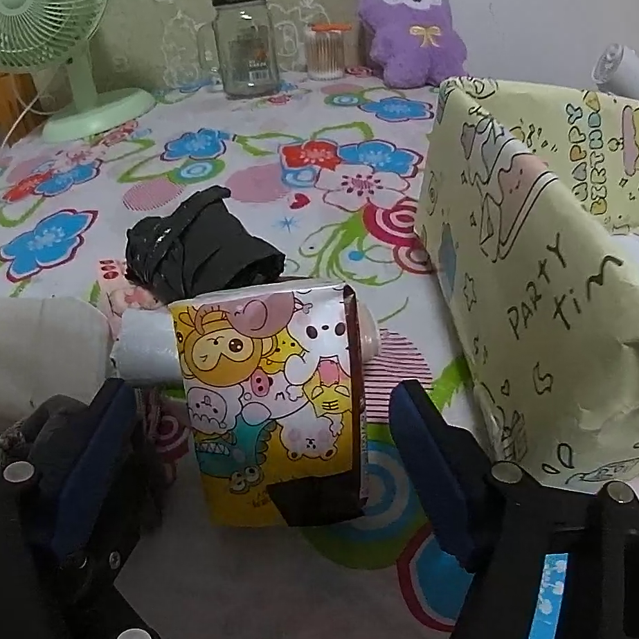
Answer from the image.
Prompt: Please give distance of the white foam block near (16, 355) from the cartoon-print tissue pack near (273, 403).
1: 11.3 centimetres 2: 16.4 centimetres
Response: 1

Prompt: Roughly how far is the black crumpled bag near (196, 244) from the yellow-green paper-wrapped box near (612, 286) in the actual scene?
1: 8.4 centimetres 2: 14.9 centimetres
Response: 2

Prompt: Please check if the cartoon-print tissue pack near (273, 403)'s width goes beyond 8 centimetres.
1: Yes 2: No
Response: 2

Prompt: Please tell me whether the black crumpled bag near (196, 244) or the yellow-green paper-wrapped box near (612, 286) is farther from the camera.
1: the black crumpled bag 2: the yellow-green paper-wrapped box
Response: 1

Prompt: Estimate the camera's range to the white foam block near (16, 355).
1: 97.4 centimetres 2: 52.7 centimetres 3: 28.5 centimetres 4: 15.4 centimetres
Response: 4

